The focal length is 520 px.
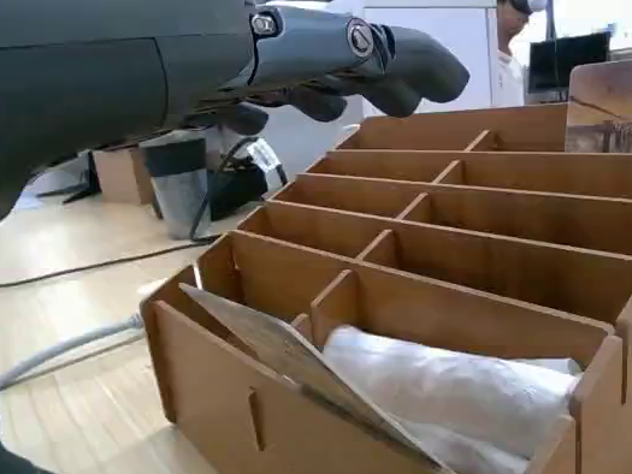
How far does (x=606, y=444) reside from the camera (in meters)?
0.127

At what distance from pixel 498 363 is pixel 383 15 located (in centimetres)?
42.5

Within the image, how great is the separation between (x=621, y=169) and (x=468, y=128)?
8.8 cm

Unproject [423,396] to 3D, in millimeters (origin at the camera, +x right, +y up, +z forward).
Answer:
(31, -46, 152)

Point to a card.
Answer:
(295,362)

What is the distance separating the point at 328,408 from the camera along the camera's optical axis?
0.148 m

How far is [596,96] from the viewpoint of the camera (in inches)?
8.07

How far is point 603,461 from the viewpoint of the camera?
0.127 meters

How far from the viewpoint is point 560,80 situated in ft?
9.288

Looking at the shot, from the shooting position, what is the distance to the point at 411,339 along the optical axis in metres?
0.184

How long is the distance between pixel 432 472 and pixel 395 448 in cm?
1.2

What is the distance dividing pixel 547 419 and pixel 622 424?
26 mm

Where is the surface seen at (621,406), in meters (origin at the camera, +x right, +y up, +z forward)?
(0.077, -0.042, 0.129)

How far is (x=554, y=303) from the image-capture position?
164 mm

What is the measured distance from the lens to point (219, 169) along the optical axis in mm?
743
